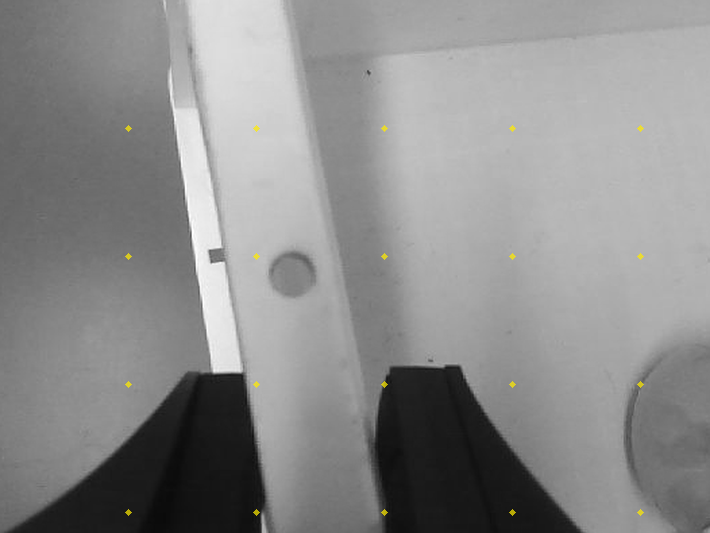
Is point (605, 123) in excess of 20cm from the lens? yes
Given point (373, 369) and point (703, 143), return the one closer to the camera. point (373, 369)
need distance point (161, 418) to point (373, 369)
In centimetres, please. 21.9
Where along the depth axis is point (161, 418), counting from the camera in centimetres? 9.2
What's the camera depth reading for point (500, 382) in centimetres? 31.8
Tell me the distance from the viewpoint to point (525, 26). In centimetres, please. 33.3
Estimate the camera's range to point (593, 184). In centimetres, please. 34.7
